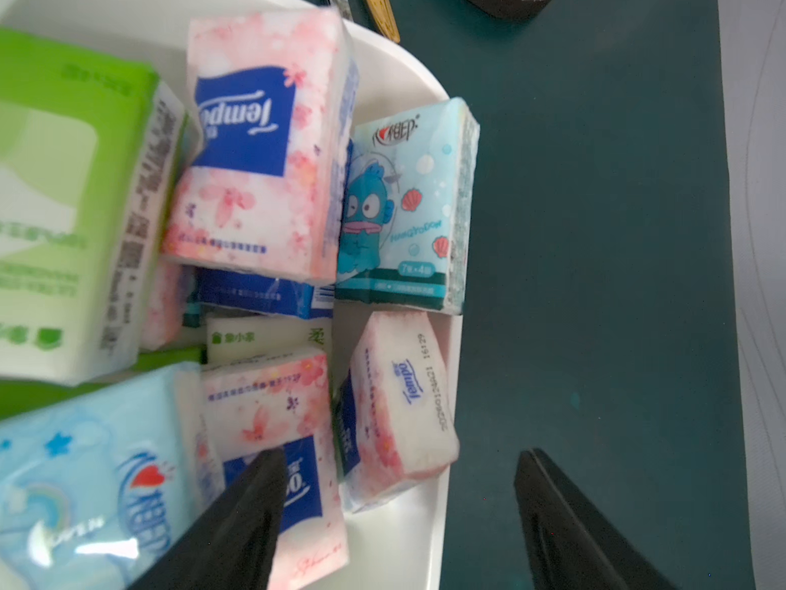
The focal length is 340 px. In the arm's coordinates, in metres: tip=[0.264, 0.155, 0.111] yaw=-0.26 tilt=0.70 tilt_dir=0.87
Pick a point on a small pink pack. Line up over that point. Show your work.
Small pink pack: pixel (397, 404)
Spot straight below the gripper: (385, 453)
Offset right in the picture ~ 0.004 m
Offset up in the picture ~ 0.015 m
Picture right, in the arm's axes = (cos(yaw), sin(yaw)) = (cos(-0.26), sin(-0.26)) = (0.966, -0.257)
Picture up, in the arm's axes = (-sin(yaw), cos(yaw)) = (0.257, 0.966)
Move = offset right * picture right + offset up * picture up = 0.004 * (0.966, -0.257) + 0.015 * (0.257, 0.966) = (0.008, 0.013) m
Target = tip + move = (0.264, 0.155) + (0.008, 0.013) = (0.272, 0.168) m
Length of the move = sqrt(0.008**2 + 0.013**2) = 0.015 m
Lined up to begin with (within 0.02 m)? 0.015 < 0.02, so yes
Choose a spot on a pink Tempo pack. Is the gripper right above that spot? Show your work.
Pink Tempo pack: pixel (261, 156)
Spot straight below the gripper: (385, 453)
Offset right in the picture ~ -0.044 m
Offset up in the picture ~ 0.084 m
Picture right, in the arm's axes = (cos(yaw), sin(yaw)) = (cos(-0.26), sin(-0.26)) = (0.966, -0.257)
Picture up, in the arm's axes = (-sin(yaw), cos(yaw)) = (0.257, 0.966)
Move = offset right * picture right + offset up * picture up = -0.044 * (0.966, -0.257) + 0.084 * (0.257, 0.966) = (-0.021, 0.092) m
Target = tip + move = (0.264, 0.155) + (-0.021, 0.092) = (0.243, 0.247) m
Length of the move = sqrt((-0.021)**2 + 0.092**2) = 0.094 m
Lined up (within 0.02 m)? 0.094 >= 0.02, so no
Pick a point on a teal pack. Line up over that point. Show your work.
Teal pack: pixel (404, 204)
Spot straight below the gripper: (385, 453)
Offset right in the picture ~ 0.008 m
Offset up in the picture ~ 0.084 m
Picture right, in the arm's axes = (cos(yaw), sin(yaw)) = (cos(-0.26), sin(-0.26)) = (0.966, -0.257)
Picture up, in the arm's axes = (-sin(yaw), cos(yaw)) = (0.257, 0.966)
Move = offset right * picture right + offset up * picture up = 0.008 * (0.966, -0.257) + 0.084 * (0.257, 0.966) = (0.029, 0.079) m
Target = tip + move = (0.264, 0.155) + (0.029, 0.079) = (0.293, 0.234) m
Length of the move = sqrt(0.029**2 + 0.079**2) = 0.084 m
Lined up to begin with (within 0.02 m)? 0.084 >= 0.02, so no
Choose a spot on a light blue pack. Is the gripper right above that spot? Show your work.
Light blue pack: pixel (32, 483)
Spot straight below the gripper: (385, 453)
Offset right in the picture ~ -0.088 m
Offset up in the picture ~ 0.004 m
Picture right, in the arm's axes = (cos(yaw), sin(yaw)) = (cos(-0.26), sin(-0.26)) = (0.966, -0.257)
Picture up, in the arm's axes = (-sin(yaw), cos(yaw)) = (0.257, 0.966)
Move = offset right * picture right + offset up * picture up = -0.088 * (0.966, -0.257) + 0.004 * (0.257, 0.966) = (-0.084, 0.026) m
Target = tip + move = (0.264, 0.155) + (-0.084, 0.026) = (0.180, 0.181) m
Length of the move = sqrt((-0.084)**2 + 0.026**2) = 0.088 m
Lined up (within 0.02 m)? 0.088 >= 0.02, so no
